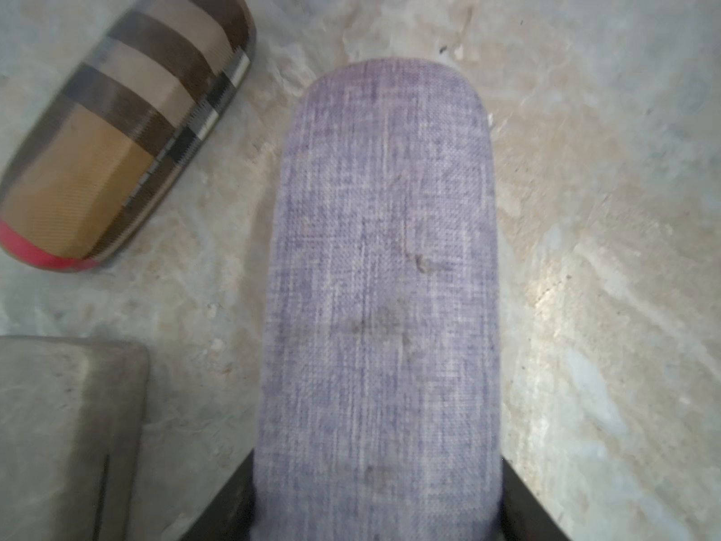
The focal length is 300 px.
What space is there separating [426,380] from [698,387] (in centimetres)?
13.9

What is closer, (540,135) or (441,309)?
(441,309)

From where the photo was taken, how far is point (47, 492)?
4.36 inches

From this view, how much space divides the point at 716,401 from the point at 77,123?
0.294 metres

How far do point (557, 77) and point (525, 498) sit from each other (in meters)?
0.180

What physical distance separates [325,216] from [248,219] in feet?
0.310

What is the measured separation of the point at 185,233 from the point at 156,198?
21mm

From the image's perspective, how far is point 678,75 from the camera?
0.484 ft

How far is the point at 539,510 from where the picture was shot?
0.230 feet

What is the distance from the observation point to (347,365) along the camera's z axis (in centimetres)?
6.9

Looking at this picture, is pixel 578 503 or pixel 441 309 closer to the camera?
pixel 441 309

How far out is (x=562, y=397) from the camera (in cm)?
12.5

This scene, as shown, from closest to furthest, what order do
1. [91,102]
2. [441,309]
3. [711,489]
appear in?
[441,309] < [711,489] < [91,102]

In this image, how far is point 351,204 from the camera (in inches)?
3.09

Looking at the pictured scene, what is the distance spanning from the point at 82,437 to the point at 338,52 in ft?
0.669

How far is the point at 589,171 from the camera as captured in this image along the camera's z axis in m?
0.143

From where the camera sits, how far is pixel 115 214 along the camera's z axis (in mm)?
145

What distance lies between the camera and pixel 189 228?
16.2 centimetres

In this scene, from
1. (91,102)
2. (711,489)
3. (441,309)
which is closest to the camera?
(441,309)

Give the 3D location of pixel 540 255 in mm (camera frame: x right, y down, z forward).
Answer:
(84, -6, 138)

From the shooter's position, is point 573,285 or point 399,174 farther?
point 573,285

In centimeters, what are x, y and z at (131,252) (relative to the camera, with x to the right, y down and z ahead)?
(-11.8, -0.9, 16.4)

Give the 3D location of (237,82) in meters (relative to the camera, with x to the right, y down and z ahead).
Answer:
(-0.066, -0.096, 0.170)
